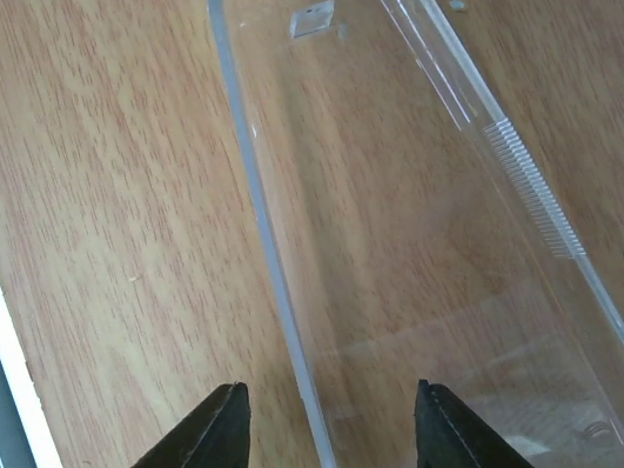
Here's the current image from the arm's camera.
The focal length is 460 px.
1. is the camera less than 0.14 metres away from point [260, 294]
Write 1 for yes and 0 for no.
1
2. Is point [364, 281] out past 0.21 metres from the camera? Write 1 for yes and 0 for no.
0
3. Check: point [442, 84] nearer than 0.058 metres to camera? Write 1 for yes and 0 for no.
0
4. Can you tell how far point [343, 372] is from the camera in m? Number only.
0.108
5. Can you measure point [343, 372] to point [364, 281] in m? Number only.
0.022
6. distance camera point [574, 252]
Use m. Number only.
0.110
